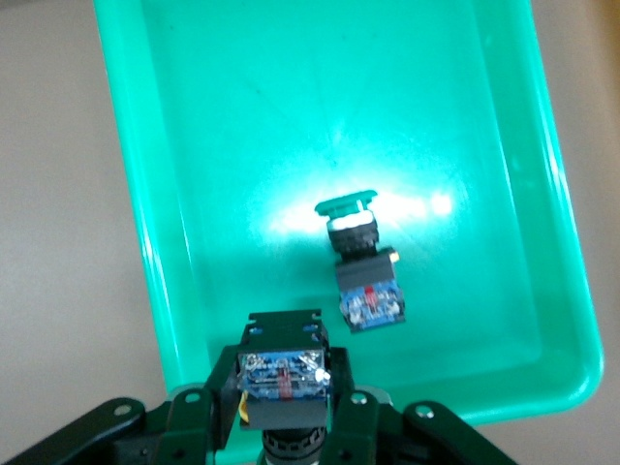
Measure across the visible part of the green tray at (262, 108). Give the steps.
True size ~ 25.4 cm
Opposite edges: (140, 240), (561, 161)
Size in pixels = sqrt((561 - 140)**2 + (240 - 161)**2) = 428 px
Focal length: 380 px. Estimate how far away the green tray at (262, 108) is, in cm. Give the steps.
Distance from the camera = focal length * true size / size in pixels = 380 * 25.4 / 428 = 22.6 cm
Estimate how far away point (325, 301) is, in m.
0.245
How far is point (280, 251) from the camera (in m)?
0.247
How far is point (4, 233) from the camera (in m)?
0.261
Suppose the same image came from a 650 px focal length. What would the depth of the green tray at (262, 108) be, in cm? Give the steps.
Distance from the camera = focal length * true size / size in pixels = 650 * 25.4 / 428 = 38.6 cm
